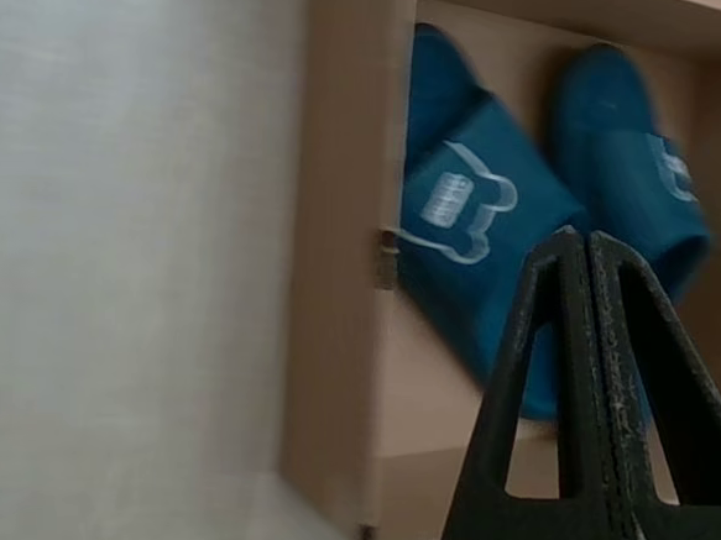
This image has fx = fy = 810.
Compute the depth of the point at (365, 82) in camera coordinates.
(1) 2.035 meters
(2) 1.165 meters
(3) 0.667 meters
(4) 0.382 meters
(4) 0.382 meters
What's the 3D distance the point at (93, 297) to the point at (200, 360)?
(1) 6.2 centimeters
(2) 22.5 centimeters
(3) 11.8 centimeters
(1) 6.2 centimeters
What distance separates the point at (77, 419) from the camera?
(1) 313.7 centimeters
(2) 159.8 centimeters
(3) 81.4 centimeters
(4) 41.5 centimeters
(4) 41.5 centimeters
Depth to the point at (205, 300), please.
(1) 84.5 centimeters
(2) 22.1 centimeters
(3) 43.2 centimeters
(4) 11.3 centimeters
(3) 43.2 centimeters
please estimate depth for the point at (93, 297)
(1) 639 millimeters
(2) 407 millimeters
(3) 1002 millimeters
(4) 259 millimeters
(2) 407 millimeters
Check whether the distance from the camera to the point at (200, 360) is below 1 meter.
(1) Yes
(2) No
(1) Yes
